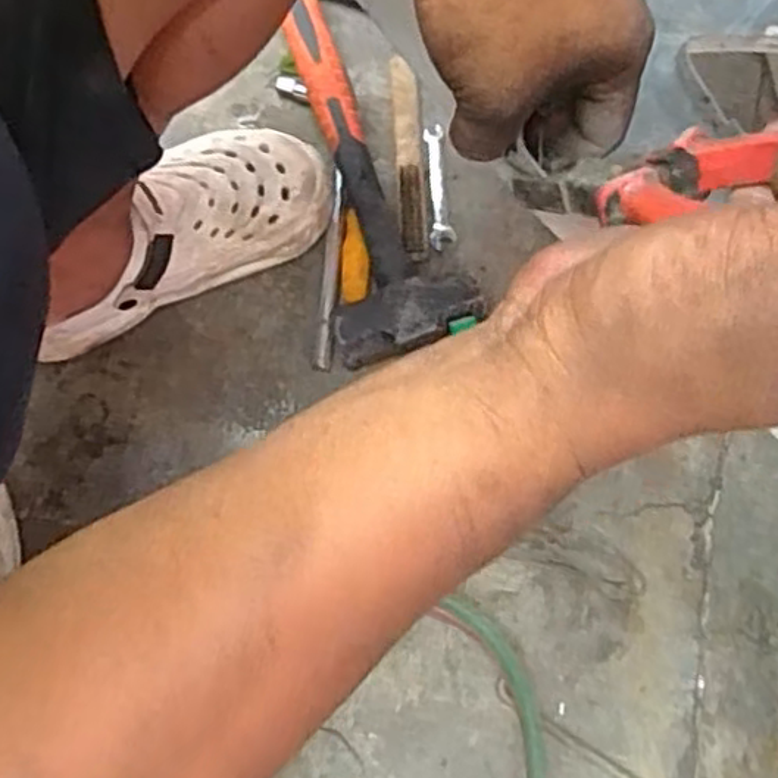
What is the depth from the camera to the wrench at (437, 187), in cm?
76.4
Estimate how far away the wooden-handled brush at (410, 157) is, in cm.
76.9
